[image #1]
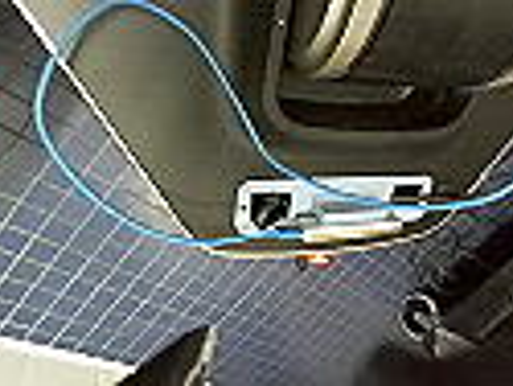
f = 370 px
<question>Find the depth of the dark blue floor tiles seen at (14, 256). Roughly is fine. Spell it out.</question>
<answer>Six hundred thirty-five millimetres.</answer>
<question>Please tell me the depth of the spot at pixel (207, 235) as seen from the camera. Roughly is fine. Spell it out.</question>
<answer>Three hundred forty-three millimetres.</answer>
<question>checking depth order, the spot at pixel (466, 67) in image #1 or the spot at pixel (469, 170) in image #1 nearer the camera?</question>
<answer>The spot at pixel (466, 67) in image #1.</answer>
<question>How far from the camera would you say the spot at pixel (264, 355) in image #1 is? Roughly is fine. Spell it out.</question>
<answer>One thousand twenty millimetres.</answer>
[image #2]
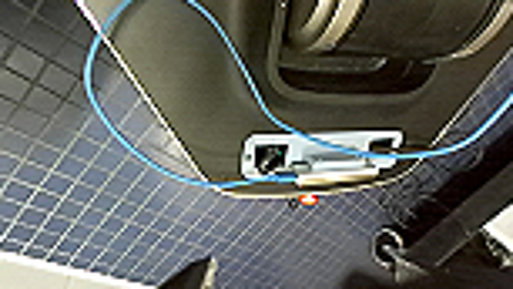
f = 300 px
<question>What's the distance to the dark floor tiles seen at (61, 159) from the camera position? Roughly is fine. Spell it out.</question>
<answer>Five hundred ninety-six millimetres.</answer>
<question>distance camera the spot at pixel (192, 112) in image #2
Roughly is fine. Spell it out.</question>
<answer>Three hundred six millimetres.</answer>
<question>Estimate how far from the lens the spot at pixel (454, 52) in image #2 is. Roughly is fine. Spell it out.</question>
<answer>Two hundred eighty-nine millimetres.</answer>
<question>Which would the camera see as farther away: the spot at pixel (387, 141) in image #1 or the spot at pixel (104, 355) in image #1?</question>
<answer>The spot at pixel (104, 355) in image #1.</answer>
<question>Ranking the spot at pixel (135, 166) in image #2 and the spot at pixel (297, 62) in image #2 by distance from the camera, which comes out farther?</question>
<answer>The spot at pixel (135, 166) in image #2.</answer>
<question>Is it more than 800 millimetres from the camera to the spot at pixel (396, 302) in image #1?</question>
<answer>Yes.</answer>
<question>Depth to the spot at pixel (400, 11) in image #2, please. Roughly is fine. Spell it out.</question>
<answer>Two hundred thirty-three millimetres.</answer>
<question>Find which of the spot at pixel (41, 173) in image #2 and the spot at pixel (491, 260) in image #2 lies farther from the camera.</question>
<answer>The spot at pixel (491, 260) in image #2.</answer>
